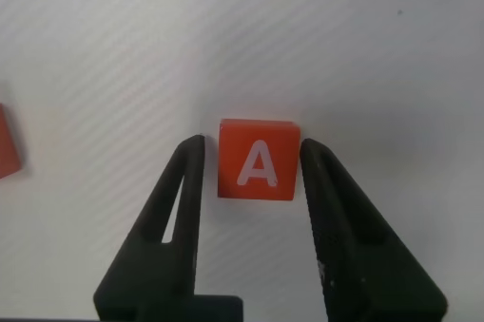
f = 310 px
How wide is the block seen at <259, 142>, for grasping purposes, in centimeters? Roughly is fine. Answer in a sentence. The physical width of the block seen at <259, 142> comes out to 3 cm.
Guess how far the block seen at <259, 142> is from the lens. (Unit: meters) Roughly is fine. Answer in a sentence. The block seen at <259, 142> has a depth from the camera of 0.11 m.
